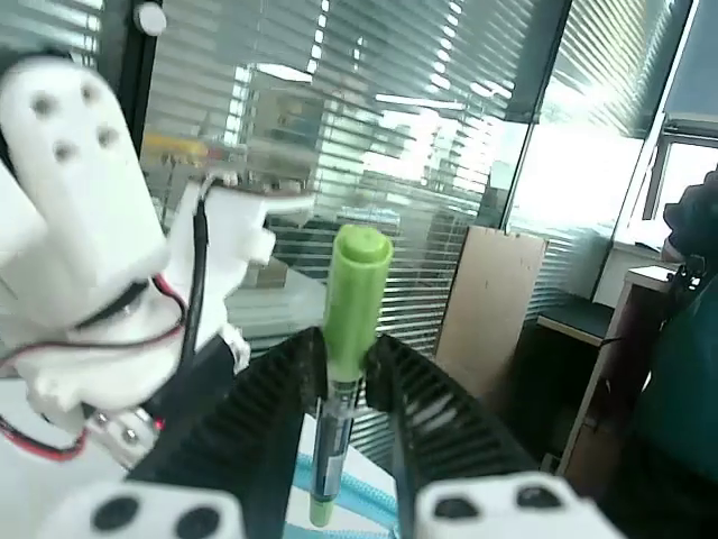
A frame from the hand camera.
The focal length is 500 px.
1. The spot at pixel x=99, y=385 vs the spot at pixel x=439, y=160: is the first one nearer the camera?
Yes
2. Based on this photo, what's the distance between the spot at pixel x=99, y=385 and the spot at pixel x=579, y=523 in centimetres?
23 centimetres
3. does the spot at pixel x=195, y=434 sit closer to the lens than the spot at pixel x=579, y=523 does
No
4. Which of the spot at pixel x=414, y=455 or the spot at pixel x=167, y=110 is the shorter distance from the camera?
The spot at pixel x=414, y=455
